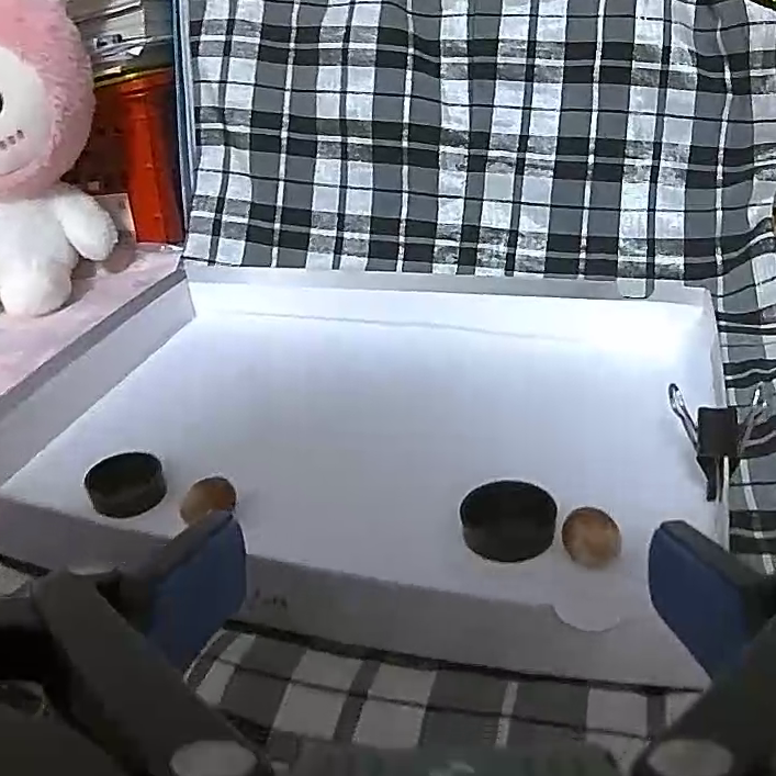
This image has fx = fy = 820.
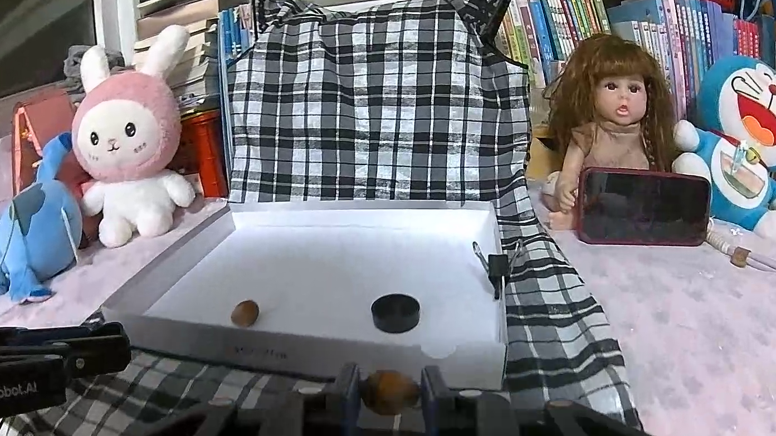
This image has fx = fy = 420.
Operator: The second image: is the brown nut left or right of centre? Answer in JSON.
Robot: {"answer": "left"}
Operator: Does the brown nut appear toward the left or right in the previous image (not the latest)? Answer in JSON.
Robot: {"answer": "right"}
